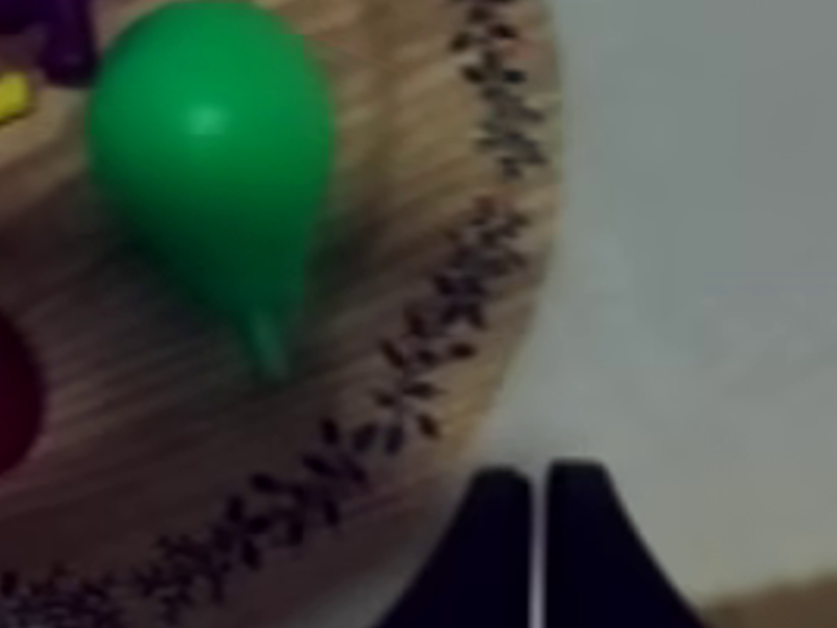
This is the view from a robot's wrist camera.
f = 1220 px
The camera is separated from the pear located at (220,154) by 10.4 in.
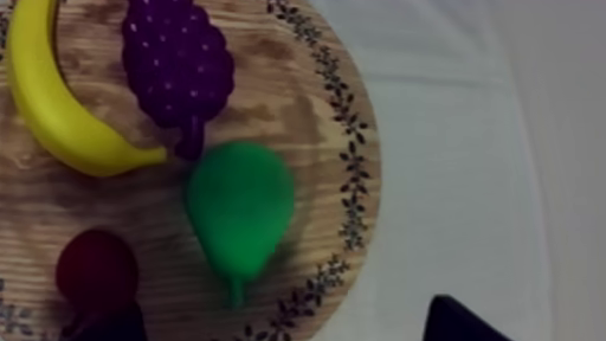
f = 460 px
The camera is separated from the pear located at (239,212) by 9.5 in.
